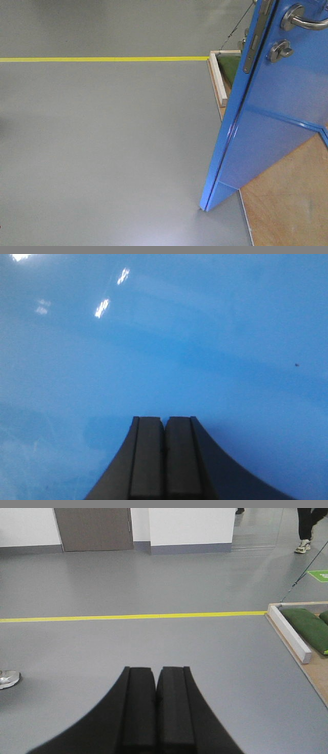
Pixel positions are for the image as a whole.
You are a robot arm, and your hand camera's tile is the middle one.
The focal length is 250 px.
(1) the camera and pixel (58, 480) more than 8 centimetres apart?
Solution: Yes.
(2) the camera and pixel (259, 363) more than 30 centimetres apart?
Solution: No.
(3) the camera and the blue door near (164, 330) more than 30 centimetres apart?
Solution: No.
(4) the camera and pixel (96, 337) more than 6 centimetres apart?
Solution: Yes.
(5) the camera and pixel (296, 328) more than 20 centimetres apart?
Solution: No.
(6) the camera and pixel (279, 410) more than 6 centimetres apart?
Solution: Yes.
